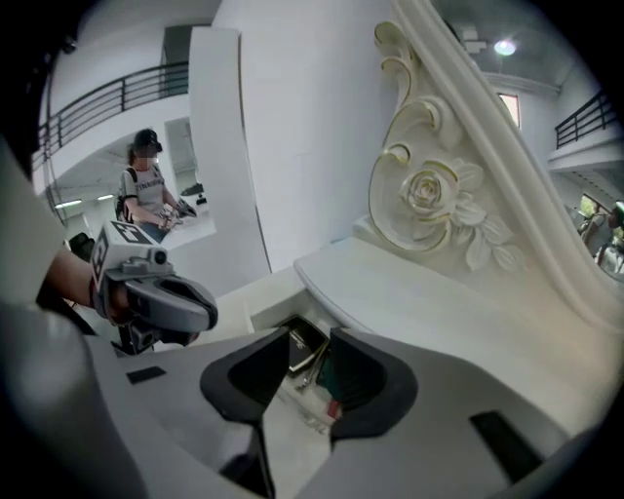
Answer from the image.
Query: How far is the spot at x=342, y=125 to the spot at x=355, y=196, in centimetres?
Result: 14.0 cm
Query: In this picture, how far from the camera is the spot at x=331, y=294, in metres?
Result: 0.150 m
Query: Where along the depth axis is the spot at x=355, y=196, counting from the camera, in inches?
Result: 10.5 in
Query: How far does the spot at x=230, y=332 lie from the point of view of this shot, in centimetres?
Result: 21.1 cm
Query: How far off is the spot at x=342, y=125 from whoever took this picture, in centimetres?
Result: 22.1 cm
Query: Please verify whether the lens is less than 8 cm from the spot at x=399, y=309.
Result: no
